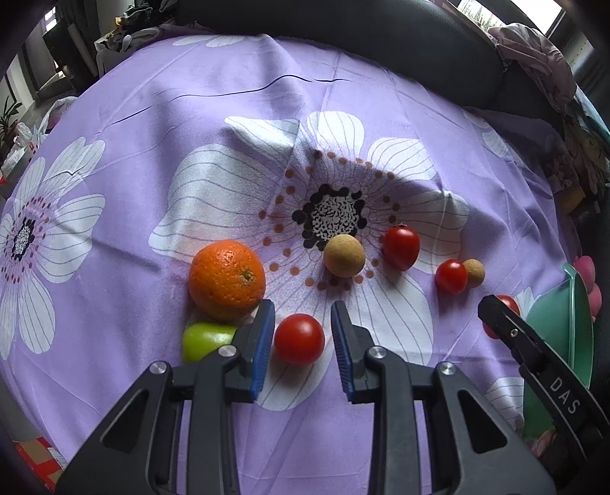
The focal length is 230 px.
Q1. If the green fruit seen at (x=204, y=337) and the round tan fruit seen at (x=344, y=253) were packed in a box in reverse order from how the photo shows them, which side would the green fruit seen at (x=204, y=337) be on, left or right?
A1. Right.

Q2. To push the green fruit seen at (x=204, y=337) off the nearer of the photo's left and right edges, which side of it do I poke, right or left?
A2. Right.

